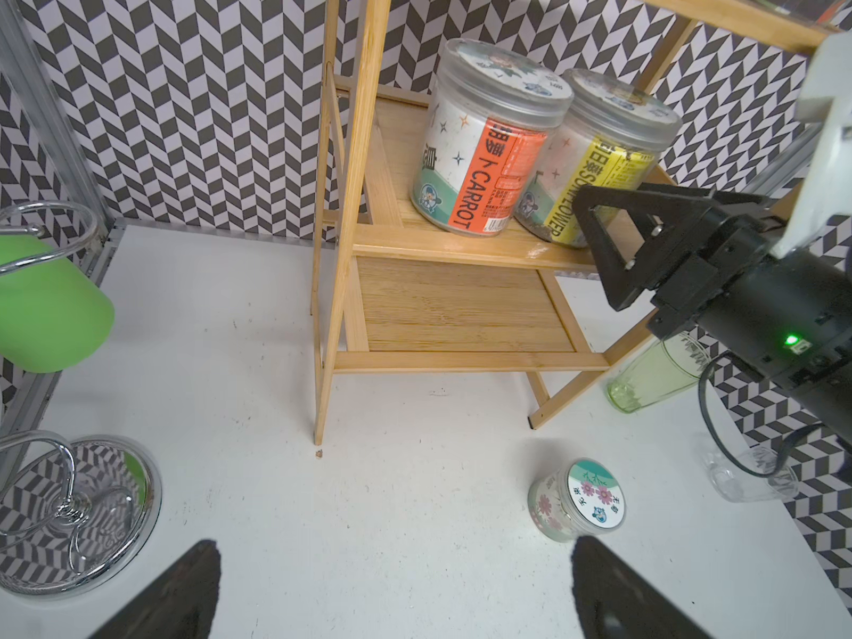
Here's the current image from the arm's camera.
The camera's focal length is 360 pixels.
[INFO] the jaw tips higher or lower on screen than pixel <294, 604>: Higher.
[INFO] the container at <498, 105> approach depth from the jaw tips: 16.7 centimeters.
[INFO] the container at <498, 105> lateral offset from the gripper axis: Right by 6.5 centimeters.
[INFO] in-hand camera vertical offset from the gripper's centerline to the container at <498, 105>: Up by 10.9 centimeters.
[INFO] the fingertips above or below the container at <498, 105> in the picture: Below.
